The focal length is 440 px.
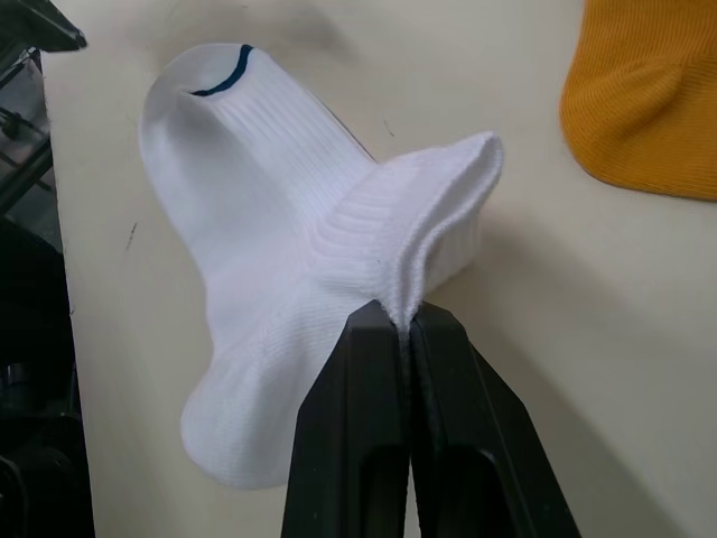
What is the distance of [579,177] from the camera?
13.3 centimetres

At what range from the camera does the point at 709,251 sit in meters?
0.113

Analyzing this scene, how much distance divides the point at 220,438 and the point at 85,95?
0.270m

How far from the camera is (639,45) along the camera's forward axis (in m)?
0.137

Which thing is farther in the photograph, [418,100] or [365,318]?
[418,100]

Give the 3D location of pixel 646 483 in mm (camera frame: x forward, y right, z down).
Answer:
(101, 67, 50)

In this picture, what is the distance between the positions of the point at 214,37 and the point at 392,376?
23.9 centimetres

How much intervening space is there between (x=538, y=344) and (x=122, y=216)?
195 mm

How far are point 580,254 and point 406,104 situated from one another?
0.284 feet

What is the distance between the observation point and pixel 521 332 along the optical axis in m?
0.123

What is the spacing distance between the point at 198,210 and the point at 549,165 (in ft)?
0.449

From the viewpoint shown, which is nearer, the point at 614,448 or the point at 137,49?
the point at 614,448

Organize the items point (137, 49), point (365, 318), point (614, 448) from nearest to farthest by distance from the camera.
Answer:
1. point (365, 318)
2. point (614, 448)
3. point (137, 49)

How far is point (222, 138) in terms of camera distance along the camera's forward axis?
190 mm

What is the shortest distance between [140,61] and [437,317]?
27.0 centimetres

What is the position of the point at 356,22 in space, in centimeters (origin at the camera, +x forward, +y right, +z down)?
(19.8, 0.0, -11.1)

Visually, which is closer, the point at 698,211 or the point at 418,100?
the point at 698,211

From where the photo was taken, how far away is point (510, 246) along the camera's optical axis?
133 mm

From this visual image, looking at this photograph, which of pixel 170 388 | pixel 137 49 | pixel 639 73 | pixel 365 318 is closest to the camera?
pixel 365 318

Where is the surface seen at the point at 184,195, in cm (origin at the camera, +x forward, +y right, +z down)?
(19.1, -7.6, -3.2)

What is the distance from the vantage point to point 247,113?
0.191 meters

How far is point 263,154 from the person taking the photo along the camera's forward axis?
179 millimetres

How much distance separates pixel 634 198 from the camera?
4.91 inches
